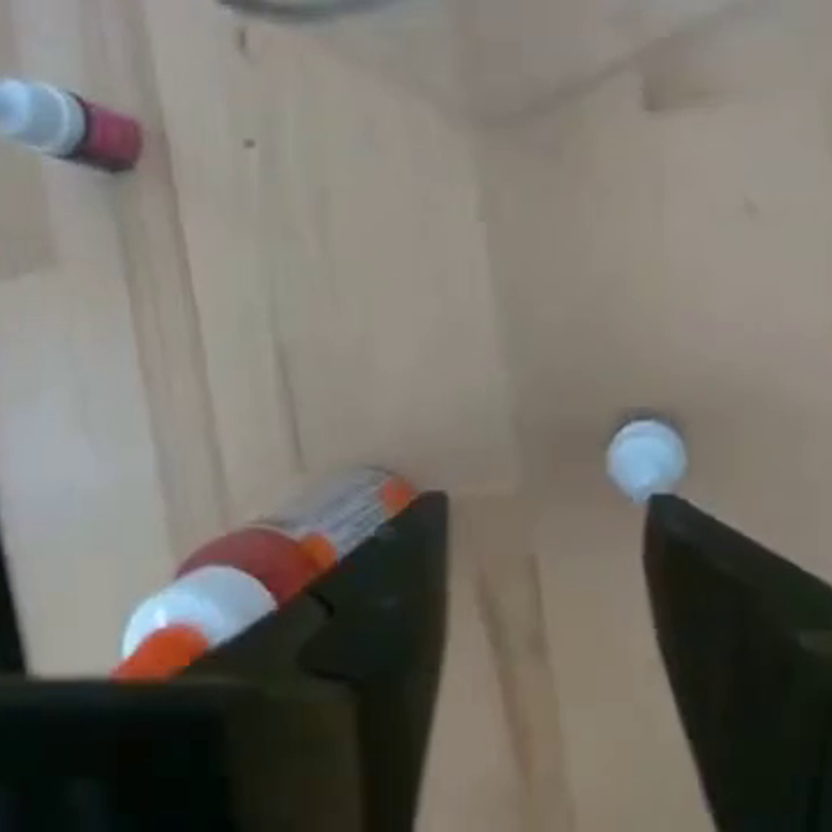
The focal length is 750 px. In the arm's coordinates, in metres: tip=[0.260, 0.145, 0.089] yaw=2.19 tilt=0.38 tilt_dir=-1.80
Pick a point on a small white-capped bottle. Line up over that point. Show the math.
Small white-capped bottle: pixel (645, 458)
Where the gripper would land: (611, 459)
Error right in the picture ≈ 0.009 m
Error up in the picture ≈ 0.000 m
Picture right, in the arm's axes = (cos(yaw), sin(yaw)) = (cos(2.19), sin(2.19)) = (-0.580, 0.814)
Picture up, in the arm's axes = (-sin(yaw), cos(yaw)) = (-0.814, -0.580)
Move = error right × picture right + error up × picture up = 0.009 × (-0.580, 0.814) + 0.000 × (-0.814, -0.580) = (-0.005, 0.007) m
New position = tip + move = (0.260, 0.145) + (-0.005, 0.007) = (0.255, 0.152) m
Distance to move = √((-0.005)² + 0.007²) = 0.009 m
Already lined up (within 0.02 m)? 0.009 < 0.02, so yes
